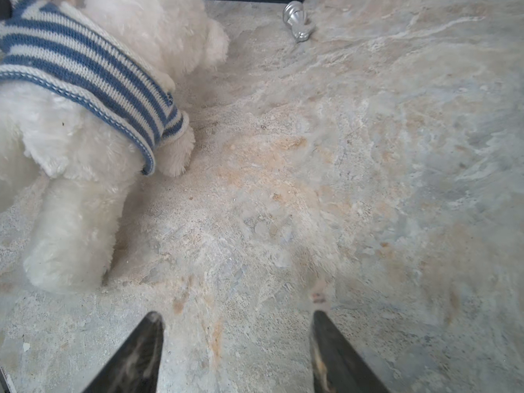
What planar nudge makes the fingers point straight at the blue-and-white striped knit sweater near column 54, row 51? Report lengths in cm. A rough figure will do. 12 to the left, 8 up
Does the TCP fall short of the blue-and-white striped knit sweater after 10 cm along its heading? yep
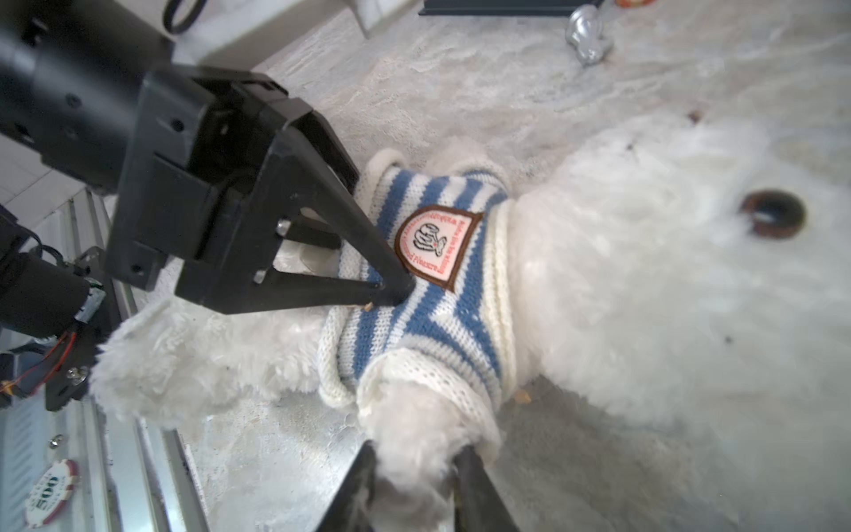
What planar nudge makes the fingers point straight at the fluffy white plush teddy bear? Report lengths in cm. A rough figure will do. 8 to the right, 4 up
